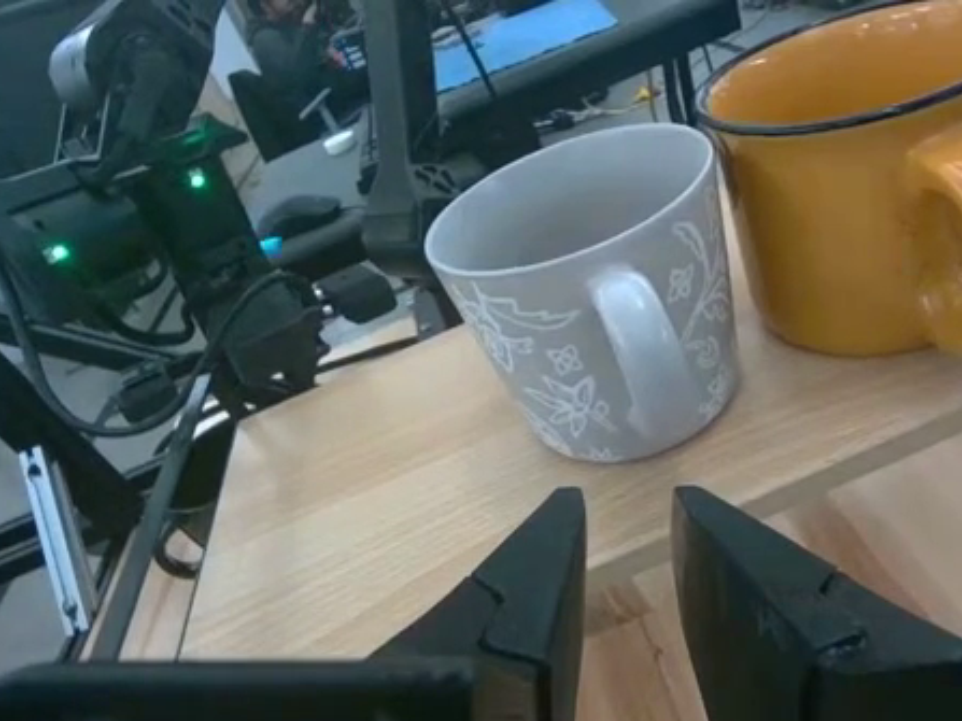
Question: What horizontal direction in the frame should the glossy yellow-orange mug near (861,115) be shifted so that it lines up with the gripper?
Answer: left

Question: Straight-line distance from the fingertips of the gripper to the white mug near (627,323): at most 5.1 cm? True or false?
Answer: false

Question: With a forward move of 20 cm, do the fingertips end up short of where they'd be level with the glossy yellow-orange mug near (861,115)? True or false?
Answer: false

Question: If the white mug near (627,323) were slid to the glossy yellow-orange mug near (861,115), which way would it move in the image, down or up?
Answer: up

